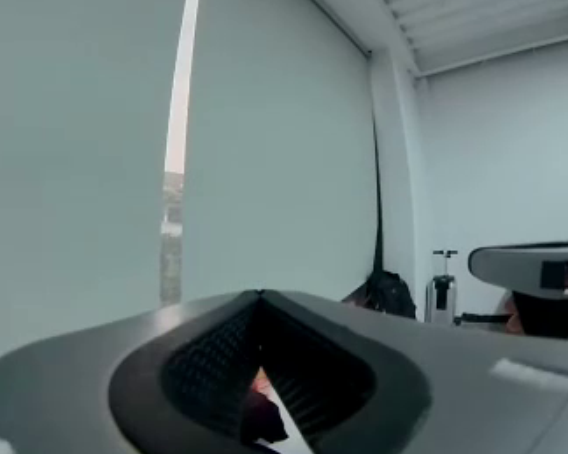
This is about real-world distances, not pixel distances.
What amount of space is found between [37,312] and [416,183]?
7.843 ft

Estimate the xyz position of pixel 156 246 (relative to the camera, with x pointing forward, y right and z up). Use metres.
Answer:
(0.607, -0.305, -0.056)

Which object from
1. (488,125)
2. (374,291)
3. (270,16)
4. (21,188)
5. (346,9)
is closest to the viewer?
(21,188)

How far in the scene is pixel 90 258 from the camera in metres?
0.487

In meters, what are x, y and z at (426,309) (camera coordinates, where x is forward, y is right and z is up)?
(2.357, 1.310, -0.802)

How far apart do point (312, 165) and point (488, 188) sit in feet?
7.820

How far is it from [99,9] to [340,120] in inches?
51.19

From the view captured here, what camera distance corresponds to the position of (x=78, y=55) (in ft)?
1.303

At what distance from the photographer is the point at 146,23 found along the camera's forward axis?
503mm

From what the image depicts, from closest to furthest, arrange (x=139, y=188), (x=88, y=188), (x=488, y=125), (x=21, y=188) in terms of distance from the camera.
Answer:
1. (x=21, y=188)
2. (x=88, y=188)
3. (x=139, y=188)
4. (x=488, y=125)

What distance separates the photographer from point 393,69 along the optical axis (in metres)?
1.834

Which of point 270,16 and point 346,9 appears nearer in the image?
point 270,16

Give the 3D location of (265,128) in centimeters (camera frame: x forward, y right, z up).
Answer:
(88.9, -6.4, 34.8)

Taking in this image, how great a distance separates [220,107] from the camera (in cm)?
72.2

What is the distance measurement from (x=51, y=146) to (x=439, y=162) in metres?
3.138

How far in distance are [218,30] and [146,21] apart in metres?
0.259

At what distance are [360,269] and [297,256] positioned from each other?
795 mm

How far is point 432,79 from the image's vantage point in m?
2.472

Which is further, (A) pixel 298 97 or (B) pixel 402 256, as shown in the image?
(B) pixel 402 256

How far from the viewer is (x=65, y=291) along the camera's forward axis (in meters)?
0.451

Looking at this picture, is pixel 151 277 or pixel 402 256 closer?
pixel 151 277

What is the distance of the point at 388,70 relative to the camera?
1.838 metres

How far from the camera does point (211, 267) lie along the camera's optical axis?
73.7 centimetres
